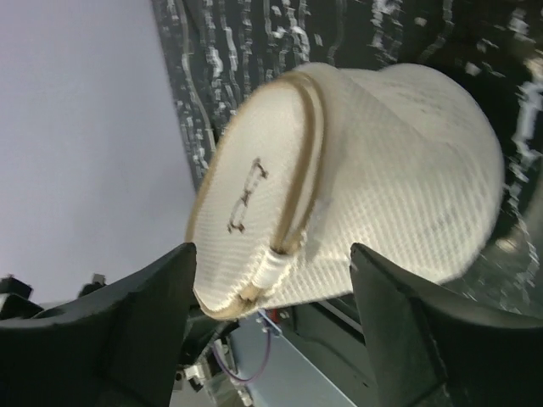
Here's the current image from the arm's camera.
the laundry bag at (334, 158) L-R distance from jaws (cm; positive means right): +3.1
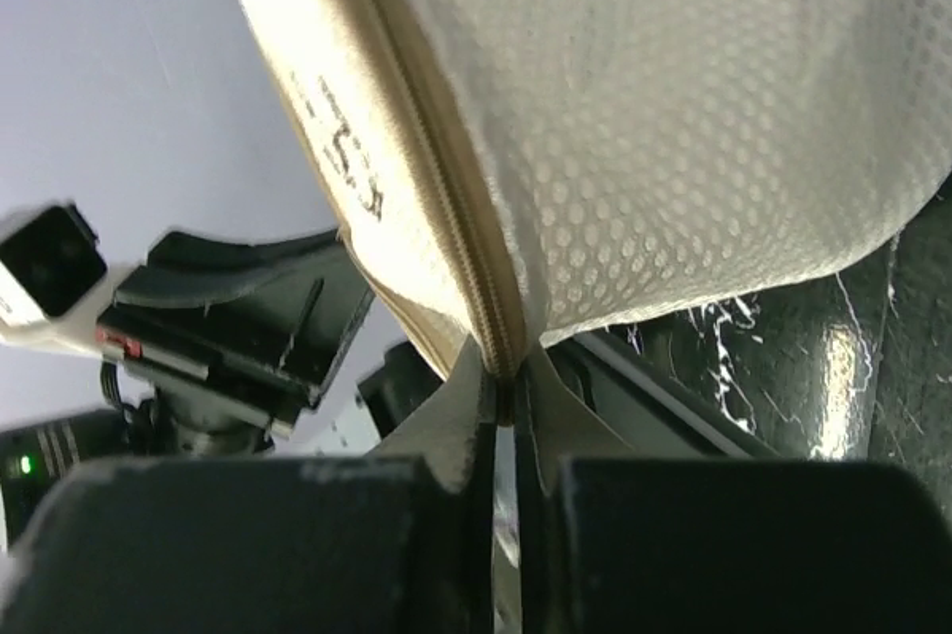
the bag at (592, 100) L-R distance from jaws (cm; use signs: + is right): +1.7
